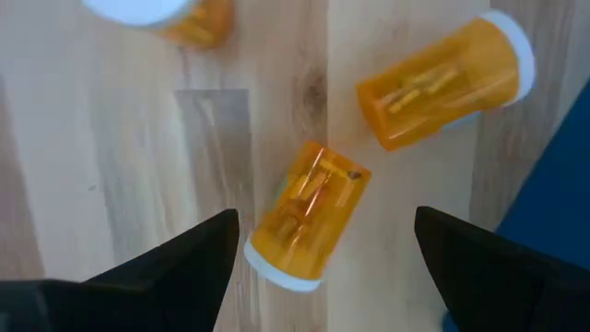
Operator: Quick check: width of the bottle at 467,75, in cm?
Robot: Looks like 3.7 centimeters.
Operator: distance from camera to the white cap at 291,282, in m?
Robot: It's about 0.140 meters away.
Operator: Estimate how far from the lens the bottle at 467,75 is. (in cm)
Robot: Looks like 13.1 centimeters.
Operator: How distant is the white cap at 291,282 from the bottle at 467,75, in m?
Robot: It's about 0.123 meters.
